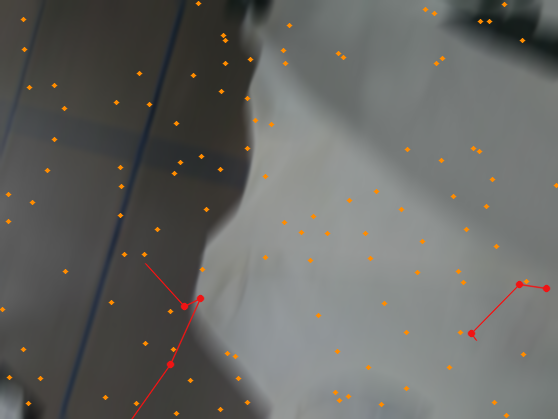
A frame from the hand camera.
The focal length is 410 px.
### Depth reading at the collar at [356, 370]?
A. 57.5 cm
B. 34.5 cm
B

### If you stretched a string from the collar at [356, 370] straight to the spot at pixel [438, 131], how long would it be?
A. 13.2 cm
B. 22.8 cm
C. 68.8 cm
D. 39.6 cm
B

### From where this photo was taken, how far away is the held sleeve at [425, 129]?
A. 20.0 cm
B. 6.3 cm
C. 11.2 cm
A

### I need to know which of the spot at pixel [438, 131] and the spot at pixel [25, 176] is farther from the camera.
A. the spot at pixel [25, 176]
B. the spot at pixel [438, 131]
A

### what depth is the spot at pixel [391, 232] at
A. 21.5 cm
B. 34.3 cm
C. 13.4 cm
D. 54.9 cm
B

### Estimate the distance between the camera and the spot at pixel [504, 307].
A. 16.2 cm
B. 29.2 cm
B

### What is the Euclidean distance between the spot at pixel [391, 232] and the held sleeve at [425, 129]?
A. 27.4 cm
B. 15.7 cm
B

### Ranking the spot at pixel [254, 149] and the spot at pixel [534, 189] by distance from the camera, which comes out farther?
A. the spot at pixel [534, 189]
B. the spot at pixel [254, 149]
B

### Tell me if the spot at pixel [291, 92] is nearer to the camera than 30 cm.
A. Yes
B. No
B

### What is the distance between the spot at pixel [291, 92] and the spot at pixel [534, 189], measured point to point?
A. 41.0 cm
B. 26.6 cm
B

